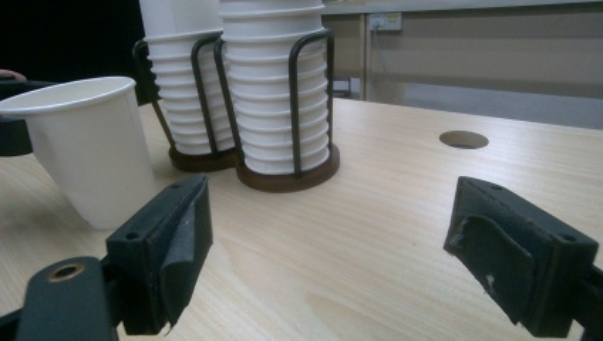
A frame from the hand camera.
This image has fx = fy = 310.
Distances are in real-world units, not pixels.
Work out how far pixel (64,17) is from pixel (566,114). approx. 178.8 centimeters
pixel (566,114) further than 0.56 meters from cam yep
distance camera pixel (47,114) approx. 19.2 centimeters
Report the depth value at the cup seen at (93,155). approx. 21.3 centimeters
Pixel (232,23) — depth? approx. 22.9 centimeters
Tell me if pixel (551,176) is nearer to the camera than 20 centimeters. nope
